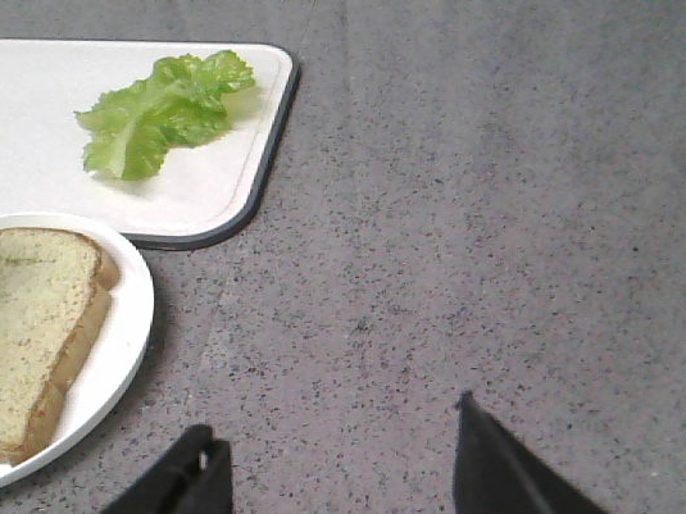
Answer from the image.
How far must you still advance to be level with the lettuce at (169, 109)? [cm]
37.3cm

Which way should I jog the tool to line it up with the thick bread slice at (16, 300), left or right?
Left

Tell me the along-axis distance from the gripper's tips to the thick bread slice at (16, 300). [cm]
21.5cm

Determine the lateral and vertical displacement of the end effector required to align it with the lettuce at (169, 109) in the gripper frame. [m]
Left by 0.118m, then up by 0.035m

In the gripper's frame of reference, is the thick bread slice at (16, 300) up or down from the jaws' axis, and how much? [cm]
Down by 5.1cm

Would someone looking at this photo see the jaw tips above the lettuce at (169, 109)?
No

